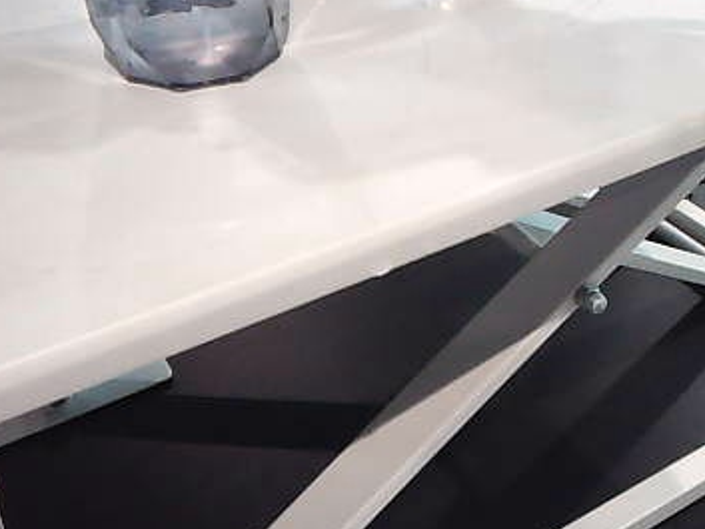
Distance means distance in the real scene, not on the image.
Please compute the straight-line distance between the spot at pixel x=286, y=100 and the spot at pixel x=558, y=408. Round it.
About 0.36 m
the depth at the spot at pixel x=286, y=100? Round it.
About 0.34 m
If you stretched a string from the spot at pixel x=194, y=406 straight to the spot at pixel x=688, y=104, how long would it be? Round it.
About 0.44 m
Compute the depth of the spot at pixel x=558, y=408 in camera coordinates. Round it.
About 0.62 m
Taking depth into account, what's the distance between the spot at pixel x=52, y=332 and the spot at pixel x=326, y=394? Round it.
About 0.42 m
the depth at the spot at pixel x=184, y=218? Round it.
About 0.28 m
